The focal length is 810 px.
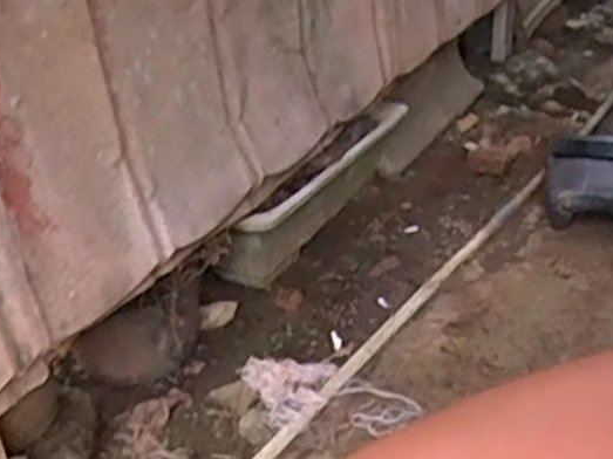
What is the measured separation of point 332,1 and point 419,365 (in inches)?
21.74

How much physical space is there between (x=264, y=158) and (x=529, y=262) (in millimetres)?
545

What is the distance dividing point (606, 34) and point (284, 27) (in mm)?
1693

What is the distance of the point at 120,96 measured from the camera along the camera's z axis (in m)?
0.85

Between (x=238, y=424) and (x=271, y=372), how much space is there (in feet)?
0.28

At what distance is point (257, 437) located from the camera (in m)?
1.06

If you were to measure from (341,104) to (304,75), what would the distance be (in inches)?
3.79

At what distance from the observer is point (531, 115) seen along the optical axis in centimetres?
182.7

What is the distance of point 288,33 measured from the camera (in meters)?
1.13

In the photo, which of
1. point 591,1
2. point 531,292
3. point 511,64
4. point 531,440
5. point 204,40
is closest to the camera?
point 531,440

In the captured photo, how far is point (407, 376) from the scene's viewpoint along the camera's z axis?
1.14 meters

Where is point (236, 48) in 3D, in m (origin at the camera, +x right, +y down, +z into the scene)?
(-0.089, -0.229, 1.033)

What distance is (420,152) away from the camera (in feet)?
5.64

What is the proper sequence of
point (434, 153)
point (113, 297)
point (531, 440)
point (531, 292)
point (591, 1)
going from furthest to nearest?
point (591, 1) > point (434, 153) > point (531, 292) > point (113, 297) > point (531, 440)

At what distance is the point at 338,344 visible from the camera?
1207 millimetres

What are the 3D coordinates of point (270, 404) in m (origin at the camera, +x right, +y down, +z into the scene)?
(-0.049, 0.237, 1.102)

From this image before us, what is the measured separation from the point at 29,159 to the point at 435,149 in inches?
45.50

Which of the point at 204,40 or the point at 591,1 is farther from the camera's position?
the point at 591,1

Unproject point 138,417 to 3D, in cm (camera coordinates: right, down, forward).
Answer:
(-22.1, 24.9, 108.5)

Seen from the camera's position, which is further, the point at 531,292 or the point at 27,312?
the point at 531,292

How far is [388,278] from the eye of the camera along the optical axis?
4.403ft

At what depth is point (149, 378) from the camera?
1128 millimetres

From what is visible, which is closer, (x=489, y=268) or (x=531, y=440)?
(x=531, y=440)
